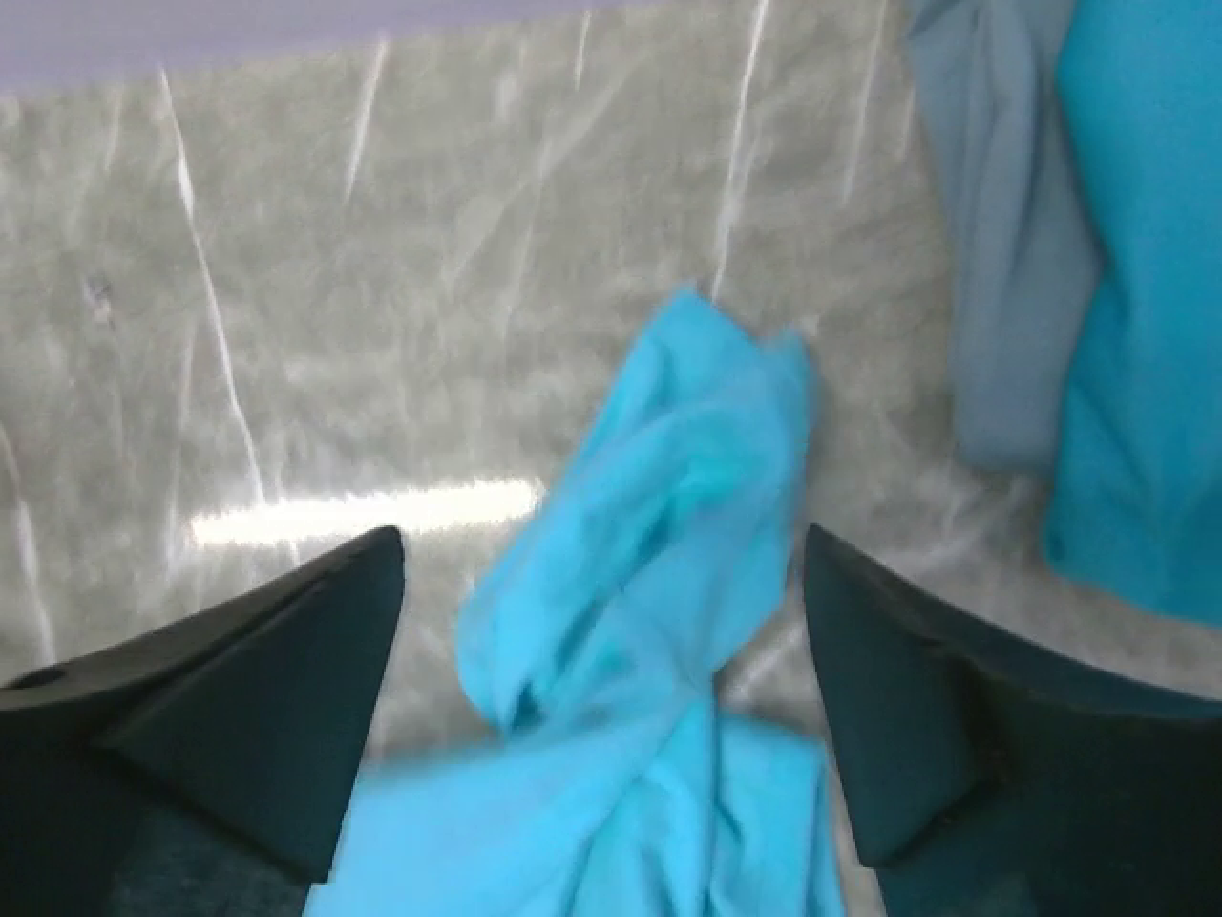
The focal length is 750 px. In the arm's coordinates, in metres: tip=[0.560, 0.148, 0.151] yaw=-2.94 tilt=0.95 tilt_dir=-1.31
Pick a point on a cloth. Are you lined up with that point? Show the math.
Cloth: at (625, 797)
Going straight down, the gripper lands at: (640, 531)
Error right in the image ≈ -0.005 m
Error up in the image ≈ -0.090 m
Image right, in the arm's axes = (cos(yaw), sin(yaw)) = (cos(-2.94), sin(-2.94)) = (-0.980, -0.200)
Image up, in the arm's axes = (-sin(yaw), cos(yaw)) = (0.200, -0.980)
Move = error right × image right + error up × image up = -0.005 × (-0.980, -0.200) + (-0.090) × (0.200, -0.980) = (-0.013, 0.089) m
Target = tip + move = (0.560, 0.148) + (-0.013, 0.089) = (0.547, 0.237) m
Length of the move = √((-0.013)² + 0.089²) = 0.090 m
Lined up (within 0.02 m)? 0.090 ≥ 0.02, so no
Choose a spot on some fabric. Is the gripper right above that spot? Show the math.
Fabric: at (982, 56)
Going straight down, the gripper lands at: (640, 531)
Error right in the image ≈ 0.115 m
Error up in the image ≈ 0.160 m
Image right, in the arm's axes = (cos(yaw), sin(yaw)) = (cos(-2.94), sin(-2.94)) = (-0.980, -0.200)
Image up, in the arm's axes = (-sin(yaw), cos(yaw)) = (0.200, -0.980)
Move = error right × image right + error up × image up = 0.115 × (-0.980, -0.200) + 0.160 × (0.200, -0.980) = (-0.081, -0.180) m
Target = tip + move = (0.560, 0.148) + (-0.081, -0.180) = (0.479, -0.032) m
Length of the move = √((-0.081)² + (-0.180)²) = 0.197 m
Lined up (within 0.02 m)? 0.197 ≥ 0.02, so no
